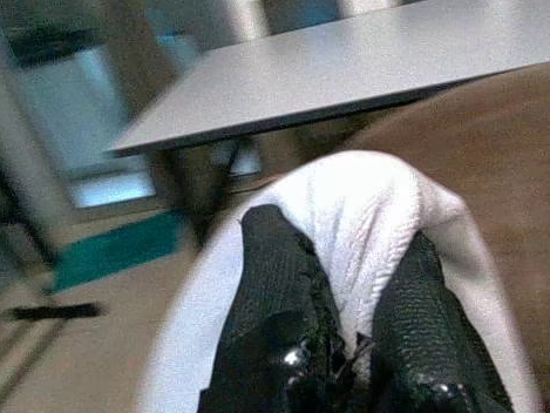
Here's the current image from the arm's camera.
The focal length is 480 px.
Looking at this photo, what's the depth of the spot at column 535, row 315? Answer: roughly 47.3 cm
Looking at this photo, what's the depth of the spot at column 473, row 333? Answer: roughly 6.4 cm
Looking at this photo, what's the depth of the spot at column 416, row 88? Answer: roughly 58.2 cm
